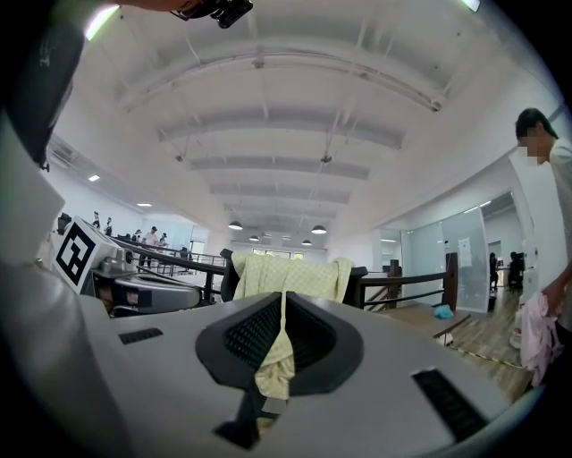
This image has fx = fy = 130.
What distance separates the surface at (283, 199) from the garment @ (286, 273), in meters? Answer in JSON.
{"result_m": 4.89}
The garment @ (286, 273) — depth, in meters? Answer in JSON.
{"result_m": 0.16}
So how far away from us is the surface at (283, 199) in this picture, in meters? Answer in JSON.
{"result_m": 4.93}
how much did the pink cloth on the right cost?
i can't tell its price from the photo.
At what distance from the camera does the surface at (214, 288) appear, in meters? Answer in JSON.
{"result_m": 1.14}
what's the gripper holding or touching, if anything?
a pale yellow piece of fabric
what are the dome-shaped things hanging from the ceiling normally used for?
they're lamps, used for lighting up the room.
